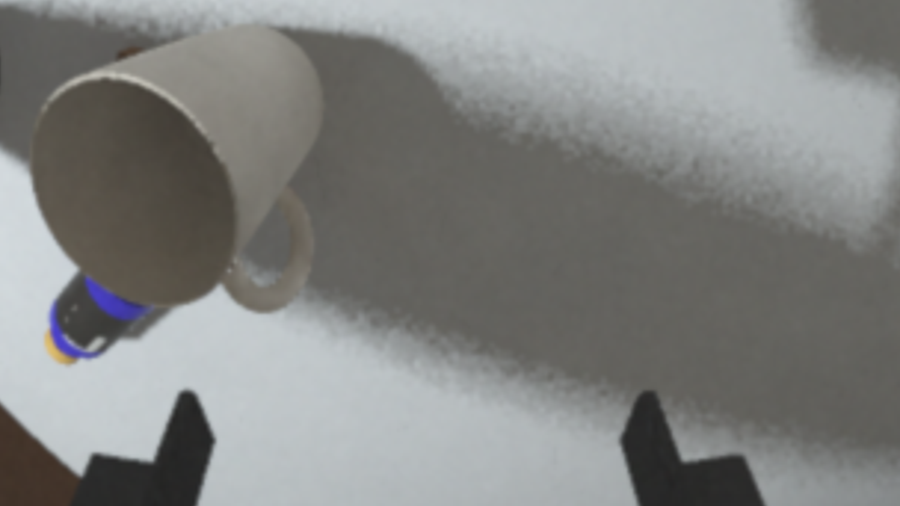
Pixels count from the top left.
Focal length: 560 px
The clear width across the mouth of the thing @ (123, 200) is 0.08m.
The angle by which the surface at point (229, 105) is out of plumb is 2 degrees.
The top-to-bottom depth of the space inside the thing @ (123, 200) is 0.10m.
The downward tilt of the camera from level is 59 degrees.
